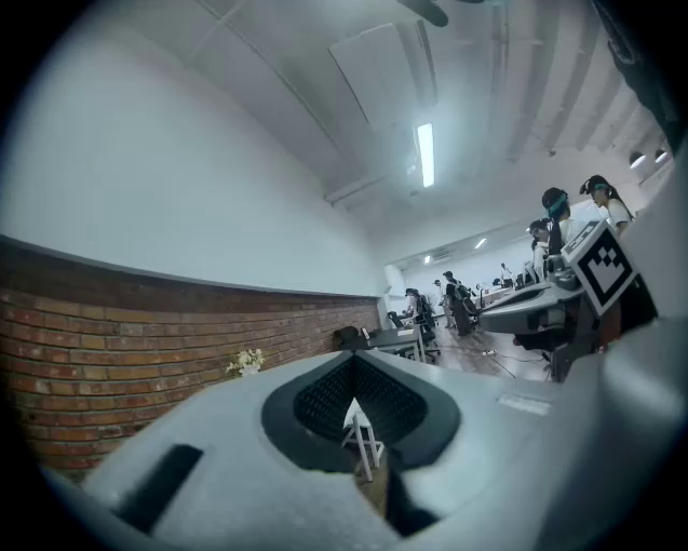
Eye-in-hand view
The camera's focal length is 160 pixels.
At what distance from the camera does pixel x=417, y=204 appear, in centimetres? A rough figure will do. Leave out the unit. 324
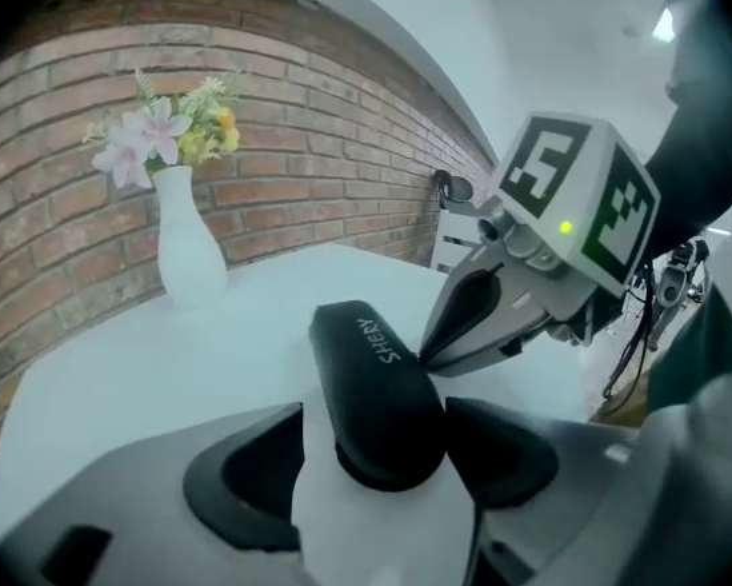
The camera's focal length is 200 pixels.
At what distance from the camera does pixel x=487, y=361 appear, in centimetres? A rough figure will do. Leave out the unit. 13
